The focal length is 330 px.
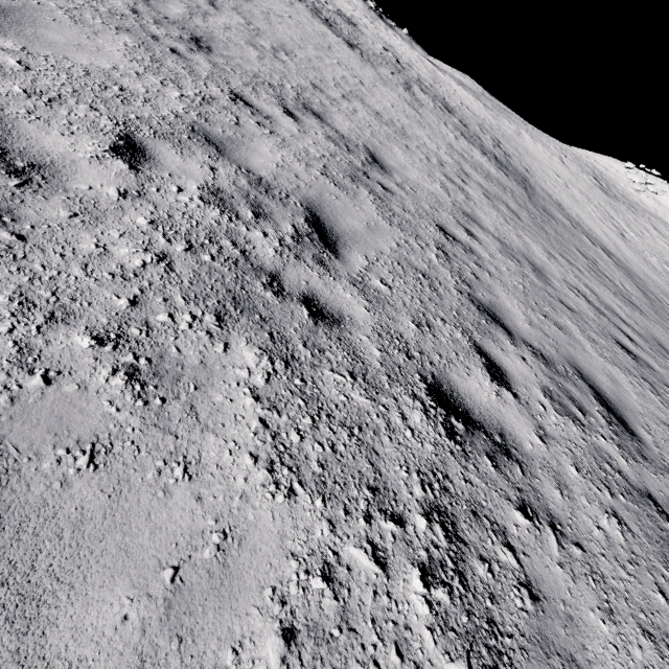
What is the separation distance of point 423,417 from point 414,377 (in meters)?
0.38

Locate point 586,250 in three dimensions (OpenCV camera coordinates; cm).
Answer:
(938, -313, 1243)

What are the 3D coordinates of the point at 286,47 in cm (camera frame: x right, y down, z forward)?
(-141, -852, 993)

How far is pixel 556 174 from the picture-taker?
23.8 meters

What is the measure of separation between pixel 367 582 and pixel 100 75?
5.46 metres

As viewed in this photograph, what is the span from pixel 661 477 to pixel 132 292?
5.28m

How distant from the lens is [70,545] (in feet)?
3.93

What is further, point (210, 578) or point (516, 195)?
point (516, 195)

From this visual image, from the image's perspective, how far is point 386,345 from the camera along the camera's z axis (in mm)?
2904

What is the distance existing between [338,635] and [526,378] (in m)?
3.19

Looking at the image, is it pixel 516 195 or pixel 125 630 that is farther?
pixel 516 195

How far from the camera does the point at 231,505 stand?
4.98ft

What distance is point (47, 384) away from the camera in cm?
151

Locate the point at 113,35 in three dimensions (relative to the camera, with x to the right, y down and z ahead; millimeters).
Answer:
(-3165, -4288, 4789)

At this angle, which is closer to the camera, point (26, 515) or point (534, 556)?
point (26, 515)

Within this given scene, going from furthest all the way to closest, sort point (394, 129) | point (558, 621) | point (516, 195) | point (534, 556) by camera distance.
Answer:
1. point (516, 195)
2. point (394, 129)
3. point (534, 556)
4. point (558, 621)

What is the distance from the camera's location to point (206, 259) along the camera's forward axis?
2.58 metres

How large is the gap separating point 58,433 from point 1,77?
3.54 meters

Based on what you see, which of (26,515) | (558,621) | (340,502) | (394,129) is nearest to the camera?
(26,515)

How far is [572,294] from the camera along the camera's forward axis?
7301 millimetres

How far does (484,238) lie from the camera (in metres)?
6.93

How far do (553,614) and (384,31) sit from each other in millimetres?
36171

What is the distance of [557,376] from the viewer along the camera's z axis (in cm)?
407
